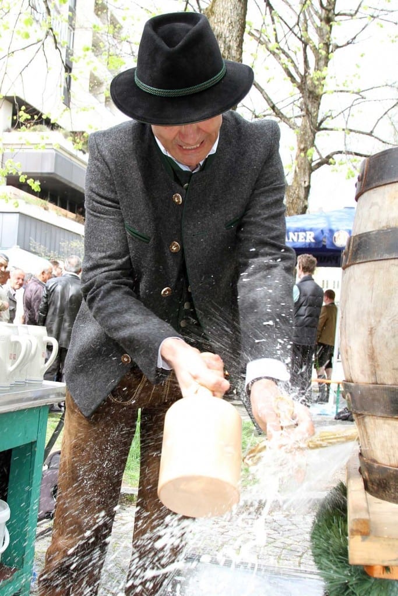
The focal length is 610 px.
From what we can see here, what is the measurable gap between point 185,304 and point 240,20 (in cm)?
390

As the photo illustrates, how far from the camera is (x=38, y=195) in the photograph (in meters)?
30.9

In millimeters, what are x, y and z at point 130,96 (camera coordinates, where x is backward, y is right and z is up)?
(-1702, -191, 561)

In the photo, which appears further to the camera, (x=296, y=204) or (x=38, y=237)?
(x=38, y=237)

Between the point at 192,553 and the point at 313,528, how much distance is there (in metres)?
1.09

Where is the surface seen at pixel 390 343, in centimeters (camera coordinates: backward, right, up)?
(-188, 59, -14)

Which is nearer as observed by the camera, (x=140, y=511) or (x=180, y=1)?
(x=140, y=511)

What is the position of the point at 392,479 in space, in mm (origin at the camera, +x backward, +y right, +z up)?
(-1878, 593, -558)

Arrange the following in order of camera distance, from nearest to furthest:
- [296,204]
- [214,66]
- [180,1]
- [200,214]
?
[214,66], [200,214], [180,1], [296,204]

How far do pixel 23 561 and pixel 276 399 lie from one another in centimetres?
146

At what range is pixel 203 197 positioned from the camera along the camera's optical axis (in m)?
1.92

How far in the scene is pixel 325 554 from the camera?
210 centimetres

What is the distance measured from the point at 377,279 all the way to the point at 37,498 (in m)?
1.57

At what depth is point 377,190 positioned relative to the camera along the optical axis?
6.66 feet

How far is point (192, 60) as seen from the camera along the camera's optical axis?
1.59 metres

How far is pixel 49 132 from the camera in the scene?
2528 centimetres

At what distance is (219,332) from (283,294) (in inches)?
12.6

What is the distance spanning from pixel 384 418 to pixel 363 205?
0.72 meters

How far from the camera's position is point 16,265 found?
13.3m

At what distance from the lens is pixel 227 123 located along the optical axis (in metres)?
1.99

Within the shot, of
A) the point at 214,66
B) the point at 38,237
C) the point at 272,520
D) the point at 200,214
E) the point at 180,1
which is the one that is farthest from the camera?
the point at 38,237

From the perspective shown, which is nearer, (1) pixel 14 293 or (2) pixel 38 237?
(1) pixel 14 293

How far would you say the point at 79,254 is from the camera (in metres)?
26.5
